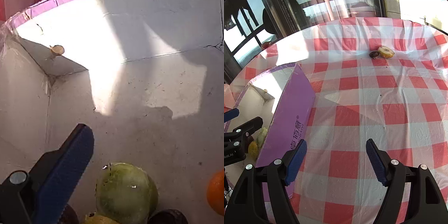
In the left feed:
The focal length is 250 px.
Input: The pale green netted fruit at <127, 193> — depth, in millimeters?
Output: 210 mm.
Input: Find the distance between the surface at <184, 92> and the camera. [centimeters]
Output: 26.2 cm.
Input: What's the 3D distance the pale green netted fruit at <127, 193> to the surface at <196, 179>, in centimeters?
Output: 6.9 cm.
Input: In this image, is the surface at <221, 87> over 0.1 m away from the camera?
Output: Yes.
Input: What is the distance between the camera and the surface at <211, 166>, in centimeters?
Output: 22.2 cm.
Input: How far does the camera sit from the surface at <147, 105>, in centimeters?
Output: 27.6 cm.
